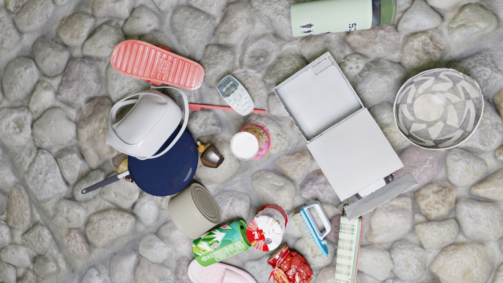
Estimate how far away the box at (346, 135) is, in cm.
85.1
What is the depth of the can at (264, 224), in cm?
90.7
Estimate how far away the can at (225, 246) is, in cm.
95.8
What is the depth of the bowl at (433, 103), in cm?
80.5
